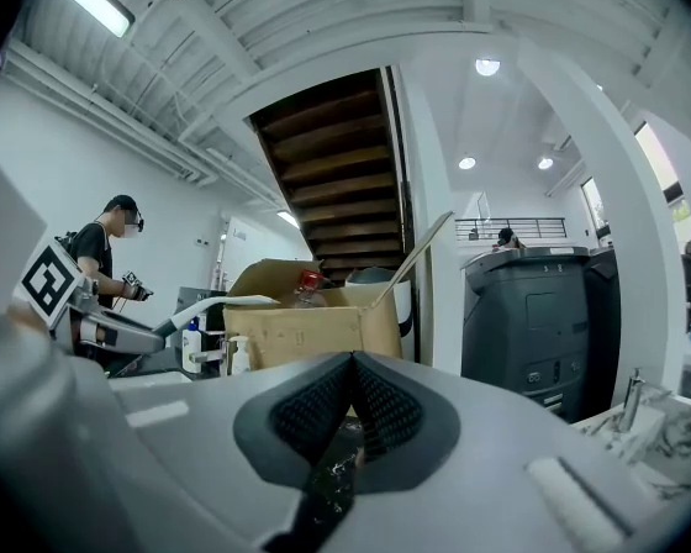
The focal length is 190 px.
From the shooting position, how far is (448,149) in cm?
387.7

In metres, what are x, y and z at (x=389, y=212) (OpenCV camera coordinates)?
(0.458, -0.666, 1.856)

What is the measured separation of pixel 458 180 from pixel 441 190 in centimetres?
553.3

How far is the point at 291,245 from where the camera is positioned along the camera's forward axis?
3.90 meters

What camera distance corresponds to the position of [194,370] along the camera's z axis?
0.51 m

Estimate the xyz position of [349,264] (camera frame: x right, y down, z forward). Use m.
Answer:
(0.058, -0.159, 2.533)

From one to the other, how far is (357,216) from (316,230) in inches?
23.91

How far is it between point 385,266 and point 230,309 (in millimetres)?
2033

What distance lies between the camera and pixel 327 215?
203.9 centimetres

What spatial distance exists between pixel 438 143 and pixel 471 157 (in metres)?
5.27

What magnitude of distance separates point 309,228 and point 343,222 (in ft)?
1.54

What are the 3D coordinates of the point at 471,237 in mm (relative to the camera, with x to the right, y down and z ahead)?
(3802, -1133, 4855)

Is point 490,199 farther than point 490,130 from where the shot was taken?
Yes

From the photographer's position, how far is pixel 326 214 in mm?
2047

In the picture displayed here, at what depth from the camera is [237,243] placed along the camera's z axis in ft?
8.80

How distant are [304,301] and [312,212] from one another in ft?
5.11

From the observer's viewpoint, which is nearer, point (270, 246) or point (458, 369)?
point (458, 369)

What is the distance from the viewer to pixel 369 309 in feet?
1.28

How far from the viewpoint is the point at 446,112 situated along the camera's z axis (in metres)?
2.84

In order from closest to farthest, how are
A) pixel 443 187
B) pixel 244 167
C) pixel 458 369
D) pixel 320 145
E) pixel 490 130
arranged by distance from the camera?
pixel 458 369 → pixel 443 187 → pixel 320 145 → pixel 244 167 → pixel 490 130

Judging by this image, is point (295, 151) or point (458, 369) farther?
point (295, 151)

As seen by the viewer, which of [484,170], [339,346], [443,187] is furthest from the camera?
[484,170]

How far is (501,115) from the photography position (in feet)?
7.94
